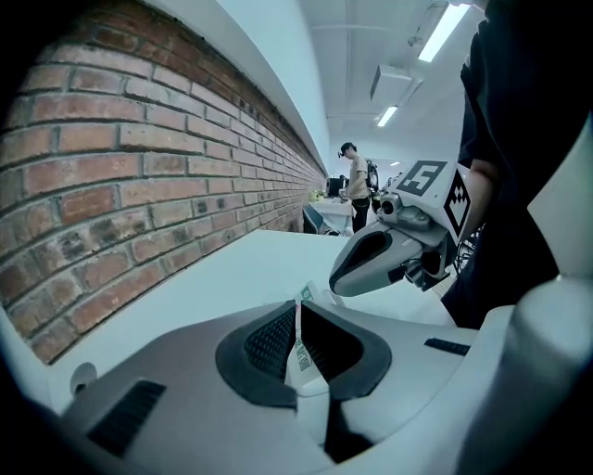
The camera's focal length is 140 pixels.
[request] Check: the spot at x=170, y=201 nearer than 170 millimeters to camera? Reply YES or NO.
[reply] NO.
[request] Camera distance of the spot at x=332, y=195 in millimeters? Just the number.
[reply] 3606
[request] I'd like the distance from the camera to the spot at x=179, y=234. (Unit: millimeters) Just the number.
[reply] 301
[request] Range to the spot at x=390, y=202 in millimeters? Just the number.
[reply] 149
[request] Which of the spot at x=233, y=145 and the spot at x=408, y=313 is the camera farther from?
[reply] spot at x=233, y=145
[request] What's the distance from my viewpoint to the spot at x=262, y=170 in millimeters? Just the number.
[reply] 694
